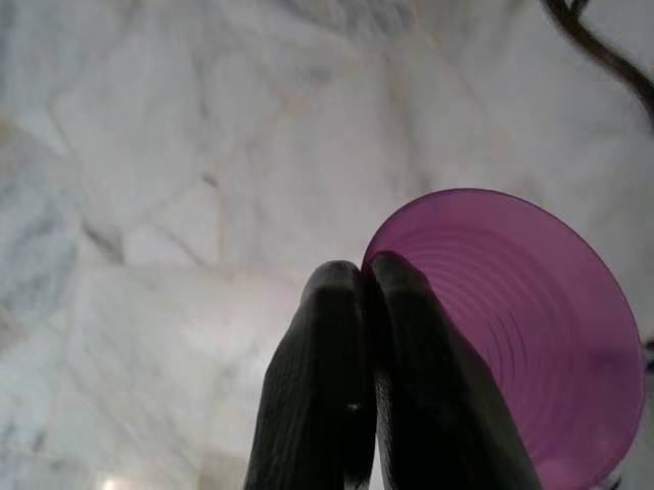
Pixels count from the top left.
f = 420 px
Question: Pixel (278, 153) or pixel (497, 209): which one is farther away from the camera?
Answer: pixel (278, 153)

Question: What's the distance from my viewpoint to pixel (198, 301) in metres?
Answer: 0.788 meters

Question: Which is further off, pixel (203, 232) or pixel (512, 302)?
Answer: pixel (203, 232)

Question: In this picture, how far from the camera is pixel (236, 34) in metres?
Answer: 0.815 meters

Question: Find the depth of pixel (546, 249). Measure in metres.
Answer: 0.130 meters

